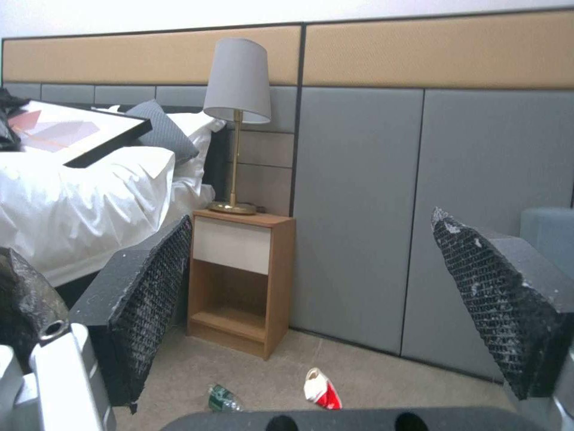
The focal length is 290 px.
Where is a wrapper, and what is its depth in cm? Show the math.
Pixel: (321, 388)
Endpoints: (311, 402), (332, 383)
Span in the image = sqrt((332 - 311)^2 + (402 - 383)^2) = 28 px
Actual span: about 9.8 cm
Distance = focal length * actual span / span in the image = 290 * 9.8 / 28 = 101.5 cm
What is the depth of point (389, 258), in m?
1.252
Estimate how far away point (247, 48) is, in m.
1.277
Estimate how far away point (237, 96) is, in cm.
122.0
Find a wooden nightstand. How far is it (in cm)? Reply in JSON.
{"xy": [242, 279], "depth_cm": 139.8}
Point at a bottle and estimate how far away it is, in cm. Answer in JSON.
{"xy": [222, 397], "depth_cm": 87.4}
